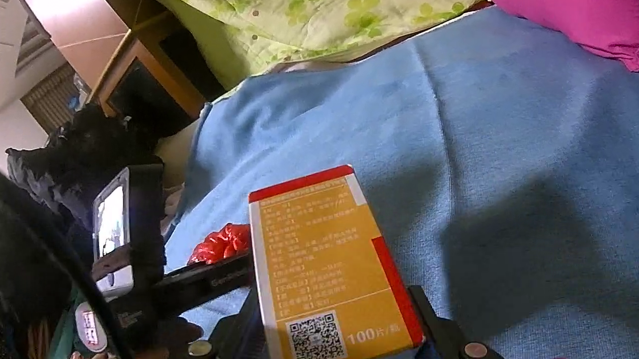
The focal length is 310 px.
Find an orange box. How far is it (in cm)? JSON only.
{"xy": [338, 315], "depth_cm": 9.2}
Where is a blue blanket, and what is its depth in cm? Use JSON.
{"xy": [553, 195], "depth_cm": 15.6}
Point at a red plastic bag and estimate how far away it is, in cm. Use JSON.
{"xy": [232, 240], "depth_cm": 27.0}
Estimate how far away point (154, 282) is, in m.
0.158
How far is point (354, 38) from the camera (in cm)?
62.3
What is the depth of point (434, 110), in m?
0.284
